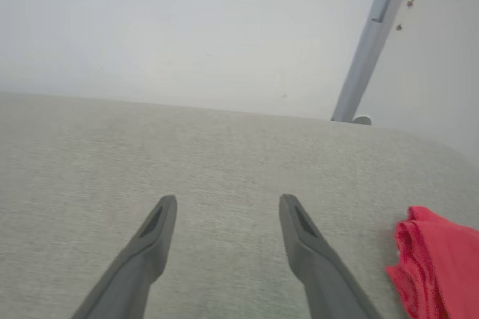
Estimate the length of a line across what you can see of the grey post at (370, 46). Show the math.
True size ≈ 4.6 cm
Endpoints: (358, 42), (381, 51)
Size in the image = √((381 - 358)² + (51 - 42)²) = 25 px
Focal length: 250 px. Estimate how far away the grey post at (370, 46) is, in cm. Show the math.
Distance = focal length × true size / size in the image = 250 × 4.6 / 25 = 46.0 cm
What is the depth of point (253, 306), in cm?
15.4
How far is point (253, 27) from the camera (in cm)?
43.4
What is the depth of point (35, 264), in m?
0.166
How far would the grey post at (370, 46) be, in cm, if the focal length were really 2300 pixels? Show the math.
Distance = focal length × true size / size in the image = 2300 × 4.6 / 25 = 423.2 cm
